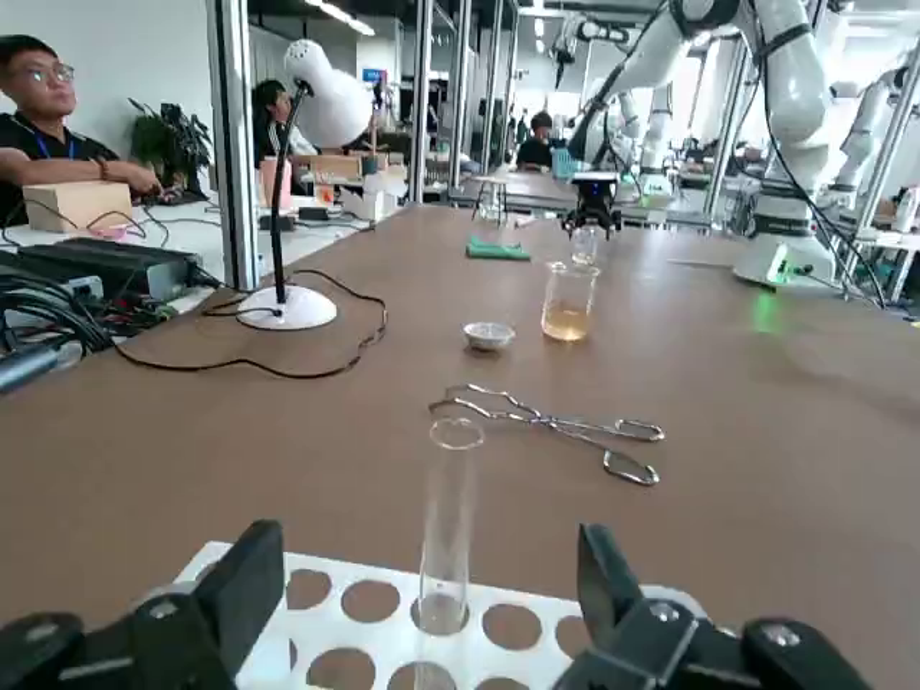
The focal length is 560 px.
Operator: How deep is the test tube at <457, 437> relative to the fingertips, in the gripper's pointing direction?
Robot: Roughly 0.114 m
